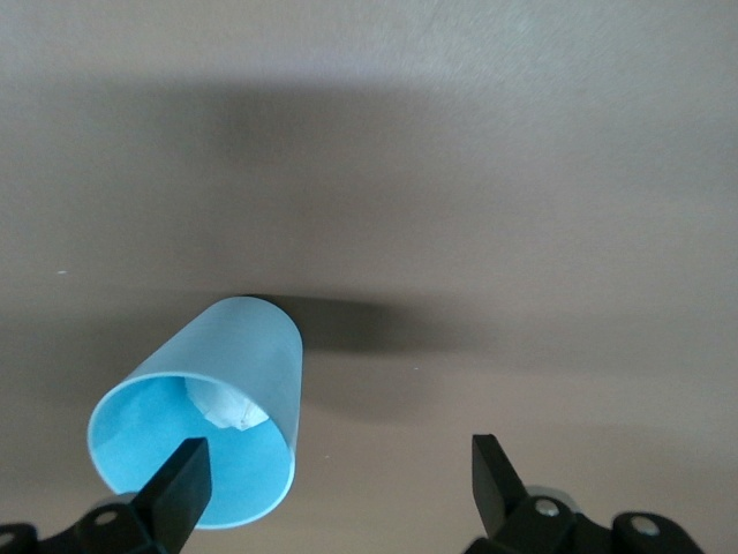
Camera-wise, the spot at (396, 489) or the spot at (331, 364), which is closer?
spot at (331, 364)

Looking at this photo, is the spot at (117, 523) farther from the camera than the spot at (112, 308)?
Nope.

Let me know the depth of the spot at (299, 194). (Unit: inches)
8.2

